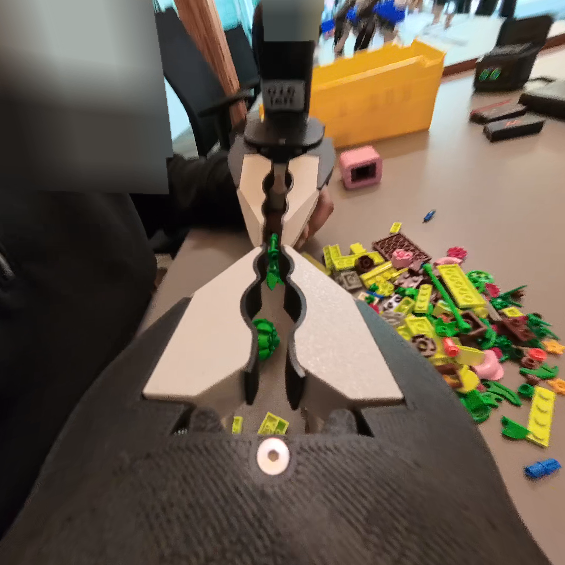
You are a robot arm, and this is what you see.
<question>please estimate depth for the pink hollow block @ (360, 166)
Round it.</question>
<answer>Looks like 37 cm.</answer>
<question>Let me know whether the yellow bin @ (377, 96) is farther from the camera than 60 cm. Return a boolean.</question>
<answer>false</answer>
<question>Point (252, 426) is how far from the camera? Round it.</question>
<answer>Close to 19 cm.</answer>
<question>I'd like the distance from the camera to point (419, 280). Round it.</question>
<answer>It's 23 cm away.</answer>
